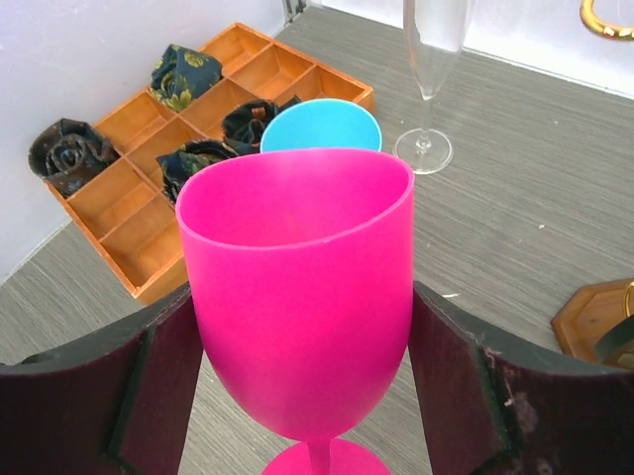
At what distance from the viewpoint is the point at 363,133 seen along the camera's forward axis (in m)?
0.283

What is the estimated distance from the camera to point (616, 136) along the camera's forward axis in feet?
1.386

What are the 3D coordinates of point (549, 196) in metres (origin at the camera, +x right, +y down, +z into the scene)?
(0.246, -0.047, 0.400)

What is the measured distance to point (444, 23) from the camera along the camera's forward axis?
0.301 metres

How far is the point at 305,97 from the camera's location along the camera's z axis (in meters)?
0.505

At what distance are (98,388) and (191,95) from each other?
0.481 metres

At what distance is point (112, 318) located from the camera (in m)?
0.415

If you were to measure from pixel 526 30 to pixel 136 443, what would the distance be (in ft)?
1.948

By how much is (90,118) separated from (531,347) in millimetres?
576

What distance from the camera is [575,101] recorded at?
45.5 centimetres

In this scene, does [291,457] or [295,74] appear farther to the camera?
[295,74]

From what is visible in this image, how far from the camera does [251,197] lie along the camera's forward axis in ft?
0.464

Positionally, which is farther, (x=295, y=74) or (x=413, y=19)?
(x=295, y=74)

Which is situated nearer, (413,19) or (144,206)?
(413,19)

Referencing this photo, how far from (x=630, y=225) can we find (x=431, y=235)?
0.187 meters

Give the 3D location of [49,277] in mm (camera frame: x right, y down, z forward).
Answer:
(-311, 42, 456)

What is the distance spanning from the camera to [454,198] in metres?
0.418
